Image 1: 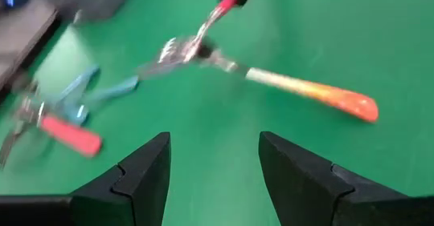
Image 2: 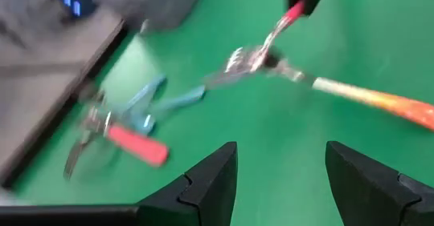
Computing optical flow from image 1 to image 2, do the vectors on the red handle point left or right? right
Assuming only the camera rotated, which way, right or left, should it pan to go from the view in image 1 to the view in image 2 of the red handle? left
